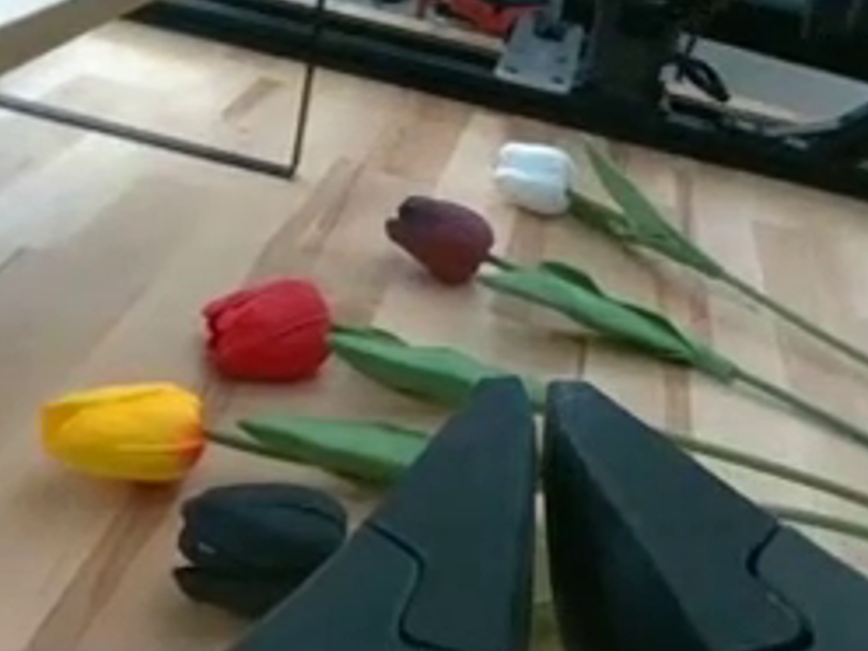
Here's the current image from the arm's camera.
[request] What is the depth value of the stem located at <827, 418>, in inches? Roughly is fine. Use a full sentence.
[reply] The depth of the stem located at <827, 418> is 19 in.
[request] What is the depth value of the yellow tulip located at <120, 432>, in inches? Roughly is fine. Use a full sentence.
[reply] The depth of the yellow tulip located at <120, 432> is 13 in.
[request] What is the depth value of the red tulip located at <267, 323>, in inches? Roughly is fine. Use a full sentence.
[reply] The depth of the red tulip located at <267, 323> is 16 in.
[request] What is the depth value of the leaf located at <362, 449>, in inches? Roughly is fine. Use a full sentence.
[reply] The depth of the leaf located at <362, 449> is 14 in.
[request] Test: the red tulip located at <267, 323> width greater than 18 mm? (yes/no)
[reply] Yes
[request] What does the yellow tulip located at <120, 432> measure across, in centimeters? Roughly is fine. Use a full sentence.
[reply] The yellow tulip located at <120, 432> has a width of 3 cm.
